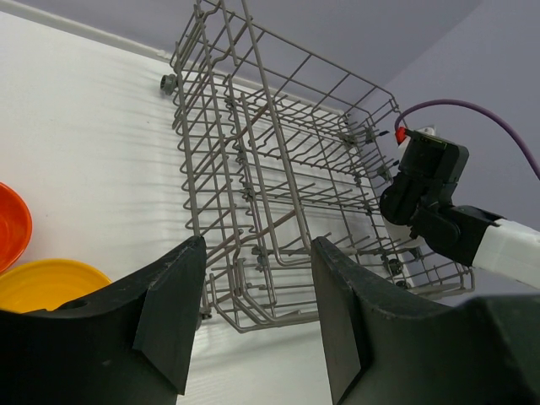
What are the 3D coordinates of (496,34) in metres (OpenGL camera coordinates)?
(0.464, 0.358, -0.676)

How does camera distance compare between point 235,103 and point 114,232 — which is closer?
point 114,232

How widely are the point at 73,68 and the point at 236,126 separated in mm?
258

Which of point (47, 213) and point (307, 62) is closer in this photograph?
point (47, 213)

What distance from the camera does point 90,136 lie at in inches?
17.50

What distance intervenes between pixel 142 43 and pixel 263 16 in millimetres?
225

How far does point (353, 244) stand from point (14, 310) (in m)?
0.52

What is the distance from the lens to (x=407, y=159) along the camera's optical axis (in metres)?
0.43

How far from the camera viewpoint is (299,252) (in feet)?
1.75

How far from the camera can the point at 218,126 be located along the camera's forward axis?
376 millimetres

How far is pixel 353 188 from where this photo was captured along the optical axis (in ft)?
2.38

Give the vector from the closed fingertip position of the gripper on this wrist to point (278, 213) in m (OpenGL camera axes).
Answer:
(0.017, 0.005, -0.426)

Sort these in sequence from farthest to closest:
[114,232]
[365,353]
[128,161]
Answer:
[128,161] > [114,232] > [365,353]

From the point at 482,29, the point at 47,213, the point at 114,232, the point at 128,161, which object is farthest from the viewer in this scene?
the point at 482,29

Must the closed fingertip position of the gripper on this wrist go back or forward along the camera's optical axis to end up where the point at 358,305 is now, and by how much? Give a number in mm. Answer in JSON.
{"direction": "back", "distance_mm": 73}

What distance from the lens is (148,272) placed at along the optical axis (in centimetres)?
9.9

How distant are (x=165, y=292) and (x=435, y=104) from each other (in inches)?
32.64

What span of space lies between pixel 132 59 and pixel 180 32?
0.10 meters

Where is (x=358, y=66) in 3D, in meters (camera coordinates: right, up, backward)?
(0.205, 0.337, -0.785)

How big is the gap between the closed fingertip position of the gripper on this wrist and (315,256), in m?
0.03

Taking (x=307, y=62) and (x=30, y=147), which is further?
(x=307, y=62)

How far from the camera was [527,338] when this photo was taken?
3.2 cm

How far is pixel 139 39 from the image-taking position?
57.8cm

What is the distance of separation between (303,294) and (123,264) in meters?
0.27

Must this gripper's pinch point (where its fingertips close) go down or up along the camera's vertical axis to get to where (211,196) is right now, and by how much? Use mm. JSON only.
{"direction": "up", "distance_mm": 33}

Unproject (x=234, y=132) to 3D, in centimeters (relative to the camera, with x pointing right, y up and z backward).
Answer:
(-6.6, 13.3, -58.3)

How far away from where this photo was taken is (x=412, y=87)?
0.82 m
